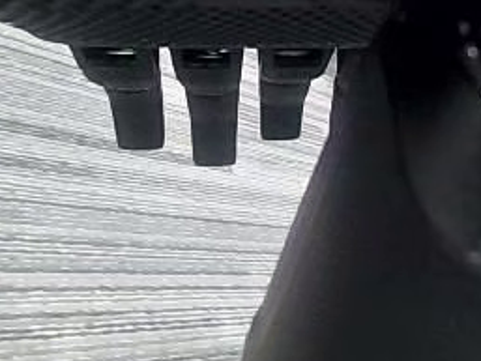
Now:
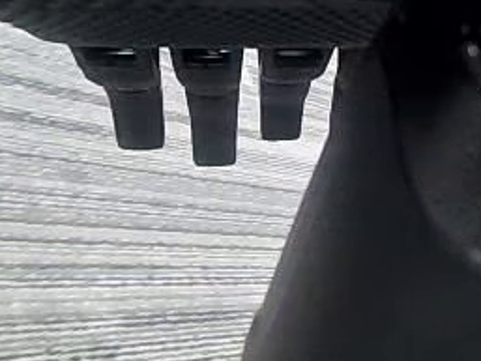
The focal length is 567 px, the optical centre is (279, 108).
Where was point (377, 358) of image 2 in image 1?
on the gripper
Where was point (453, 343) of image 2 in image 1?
on the gripper
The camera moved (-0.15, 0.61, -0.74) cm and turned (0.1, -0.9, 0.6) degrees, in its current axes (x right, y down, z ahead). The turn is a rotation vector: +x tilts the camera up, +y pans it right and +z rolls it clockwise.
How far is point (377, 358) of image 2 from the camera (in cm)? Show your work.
Same point in image 1: it moves with the camera, so can't triangulate
Depth ≈ 7.5 cm
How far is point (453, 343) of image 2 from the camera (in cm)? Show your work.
Same point in image 1: it moves with the camera, so can't triangulate
Depth ≈ 6.9 cm
